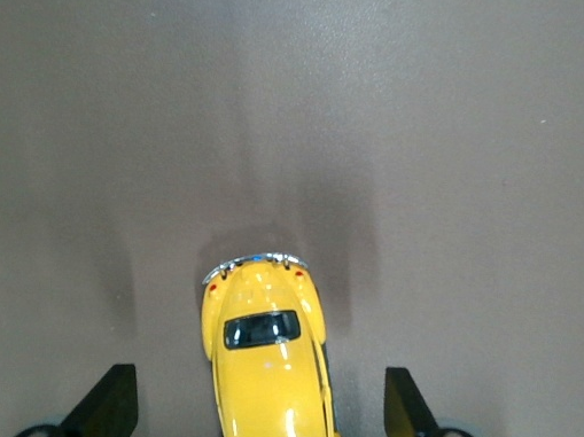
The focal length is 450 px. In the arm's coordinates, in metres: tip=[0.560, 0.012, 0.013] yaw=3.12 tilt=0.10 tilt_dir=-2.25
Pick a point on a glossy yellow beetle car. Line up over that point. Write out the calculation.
Glossy yellow beetle car: pixel (274, 400)
Going straight down, the gripper lands at: (265, 378)
Gap right in the picture ~ 0.003 m
Gap up in the picture ~ -0.001 m
Picture right, in the arm's axes = (cos(yaw), sin(yaw)) = (cos(3.12), sin(3.12)) = (-1.000, 0.022)
Picture up, in the arm's axes = (-sin(yaw), cos(yaw)) = (-0.022, -1.000)
Move = gap right * picture right + gap up * picture up = 0.003 * (-1.000, 0.022) + (-0.001) * (-0.022, -1.000) = (-0.003, 0.001) m
Goal = tip + move = (0.560, 0.012) + (-0.003, 0.001) = (0.557, 0.013) m
Length of the move = sqrt((-0.003)**2 + 0.001**2) = 0.003 m
Lined up before the move (within 0.02 m)? 0.003 < 0.02, so yes
